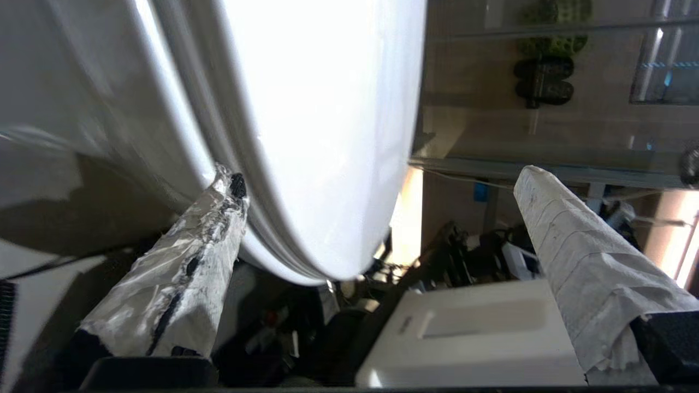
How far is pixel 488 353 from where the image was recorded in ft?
1.194

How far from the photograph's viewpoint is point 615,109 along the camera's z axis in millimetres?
1310

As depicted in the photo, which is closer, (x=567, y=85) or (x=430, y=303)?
(x=430, y=303)

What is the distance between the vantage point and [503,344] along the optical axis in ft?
1.213

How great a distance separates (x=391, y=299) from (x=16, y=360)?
20.34 inches

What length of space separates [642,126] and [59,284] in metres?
1.739

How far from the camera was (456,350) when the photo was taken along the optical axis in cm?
38.9

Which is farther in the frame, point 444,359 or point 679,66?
point 679,66

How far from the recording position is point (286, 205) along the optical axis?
23.4cm

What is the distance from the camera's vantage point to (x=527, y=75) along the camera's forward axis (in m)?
1.374

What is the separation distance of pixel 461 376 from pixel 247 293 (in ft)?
1.011

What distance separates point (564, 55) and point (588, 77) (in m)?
0.120

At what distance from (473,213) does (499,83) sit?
1.819 ft

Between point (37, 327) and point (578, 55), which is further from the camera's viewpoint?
point (578, 55)

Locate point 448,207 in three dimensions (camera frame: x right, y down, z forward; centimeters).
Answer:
(36.8, 1.8, 133.4)

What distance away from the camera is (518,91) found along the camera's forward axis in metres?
1.406

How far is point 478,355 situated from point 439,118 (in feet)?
4.348

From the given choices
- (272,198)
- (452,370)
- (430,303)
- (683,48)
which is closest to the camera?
(272,198)

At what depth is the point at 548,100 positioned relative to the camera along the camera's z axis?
137.9 centimetres

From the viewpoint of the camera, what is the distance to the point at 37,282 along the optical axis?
47.7 centimetres

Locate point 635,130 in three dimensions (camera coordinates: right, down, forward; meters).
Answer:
(1.065, -0.270, 1.305)

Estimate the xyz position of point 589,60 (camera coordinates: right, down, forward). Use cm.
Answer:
(87.9, -52.1, 128.7)

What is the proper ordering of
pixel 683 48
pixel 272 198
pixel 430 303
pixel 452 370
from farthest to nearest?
pixel 683 48, pixel 430 303, pixel 452 370, pixel 272 198
